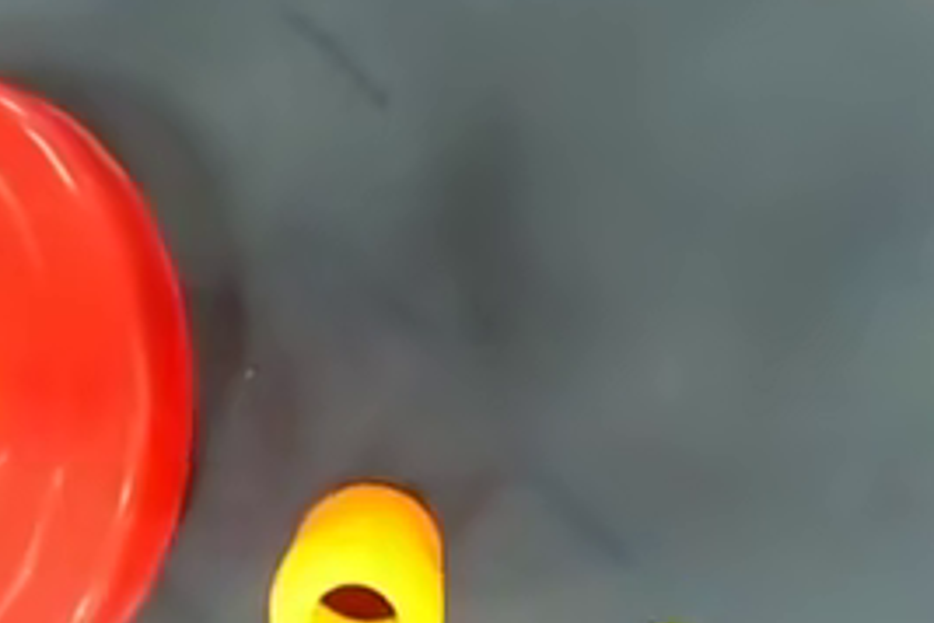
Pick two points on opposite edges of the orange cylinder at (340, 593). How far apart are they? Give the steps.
True size ~ 2.7 cm
Edge pixels: (271, 593), (442, 593)
Size in pixels = 442 - 271 = 171 px
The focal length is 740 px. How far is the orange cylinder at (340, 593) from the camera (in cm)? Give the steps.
Depth = focal length * true size / size in pixels = 740 * 2.7 / 171 = 11.7 cm
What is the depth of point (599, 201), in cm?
16.4
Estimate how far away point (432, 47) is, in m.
0.17
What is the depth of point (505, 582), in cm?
16.2
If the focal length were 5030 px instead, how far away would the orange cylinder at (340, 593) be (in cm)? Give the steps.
Depth = focal length * true size / size in pixels = 5030 * 2.7 / 171 = 79.4 cm
